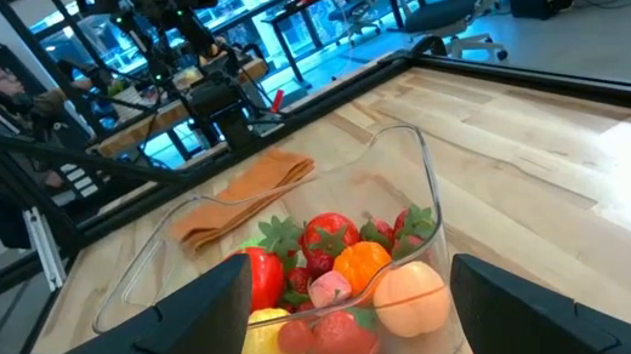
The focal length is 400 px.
Question: How far do the arm's fingertips sit from the strawberry @ (297, 277)?
[a] 48.0 cm
[b] 24.0 cm
Answer: [b] 24.0 cm

